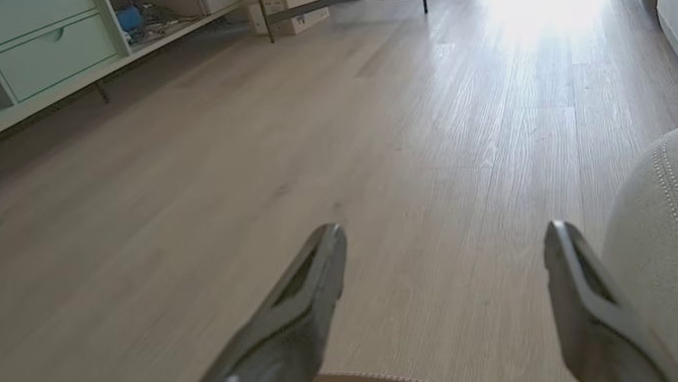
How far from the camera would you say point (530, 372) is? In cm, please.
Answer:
63.6
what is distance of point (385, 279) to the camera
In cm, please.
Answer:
86.3
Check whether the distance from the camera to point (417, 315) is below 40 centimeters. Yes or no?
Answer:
no
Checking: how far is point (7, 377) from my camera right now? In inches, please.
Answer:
36.0
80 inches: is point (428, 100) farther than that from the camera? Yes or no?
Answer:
no
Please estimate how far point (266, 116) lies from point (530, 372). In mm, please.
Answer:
1192
